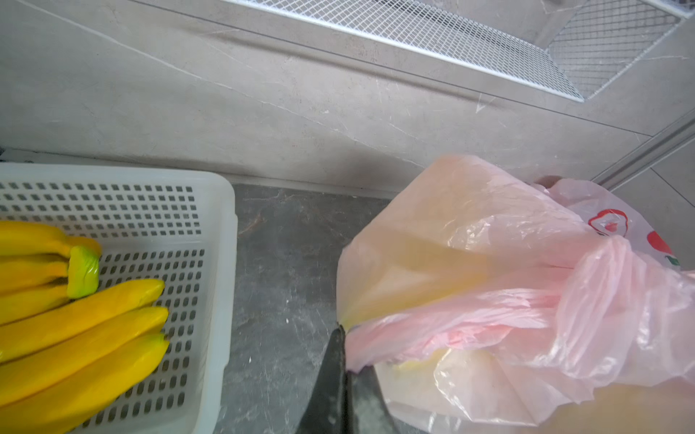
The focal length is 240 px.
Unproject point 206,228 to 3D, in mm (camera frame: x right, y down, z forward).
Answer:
(-197, 28, 340)

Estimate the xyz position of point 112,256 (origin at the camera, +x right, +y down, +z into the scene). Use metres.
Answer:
(-0.302, 0.060, 0.312)

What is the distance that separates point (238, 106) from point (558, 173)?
27.17 inches

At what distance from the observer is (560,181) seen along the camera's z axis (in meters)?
0.53

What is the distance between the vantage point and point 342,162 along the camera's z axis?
18.53 inches

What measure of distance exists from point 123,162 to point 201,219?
0.22 meters

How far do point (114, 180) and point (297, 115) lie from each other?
9.56 inches

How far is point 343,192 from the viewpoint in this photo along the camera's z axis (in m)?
0.49

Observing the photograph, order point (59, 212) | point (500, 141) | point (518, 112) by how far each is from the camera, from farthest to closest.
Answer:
1. point (500, 141)
2. point (518, 112)
3. point (59, 212)

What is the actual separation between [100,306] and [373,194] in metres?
0.42

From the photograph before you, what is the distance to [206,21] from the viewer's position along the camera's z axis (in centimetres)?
28.8

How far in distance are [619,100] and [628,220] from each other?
21.3 centimetres

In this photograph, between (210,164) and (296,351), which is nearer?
(296,351)

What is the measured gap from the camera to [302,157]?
453 mm

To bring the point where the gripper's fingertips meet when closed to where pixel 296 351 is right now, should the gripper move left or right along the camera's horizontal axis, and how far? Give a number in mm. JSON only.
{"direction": "left", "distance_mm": 65}

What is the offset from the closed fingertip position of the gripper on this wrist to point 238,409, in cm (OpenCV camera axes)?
(-11.8, 15.7, 17.0)

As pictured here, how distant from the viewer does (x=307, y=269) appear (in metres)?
0.38

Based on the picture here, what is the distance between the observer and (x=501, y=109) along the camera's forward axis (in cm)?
41.8

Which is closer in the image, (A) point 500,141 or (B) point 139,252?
(B) point 139,252

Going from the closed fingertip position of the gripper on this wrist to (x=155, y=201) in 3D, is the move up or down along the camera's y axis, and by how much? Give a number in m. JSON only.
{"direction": "up", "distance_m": 0.057}

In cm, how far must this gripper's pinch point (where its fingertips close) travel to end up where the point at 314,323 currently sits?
26.4

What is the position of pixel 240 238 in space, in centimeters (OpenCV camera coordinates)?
(-16.5, 4.5, 37.5)

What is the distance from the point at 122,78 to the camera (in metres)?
0.32

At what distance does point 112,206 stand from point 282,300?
0.24 metres

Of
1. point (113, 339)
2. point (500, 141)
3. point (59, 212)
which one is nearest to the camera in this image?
point (113, 339)

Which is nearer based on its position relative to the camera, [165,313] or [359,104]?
[165,313]

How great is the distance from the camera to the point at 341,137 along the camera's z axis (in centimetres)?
42.9
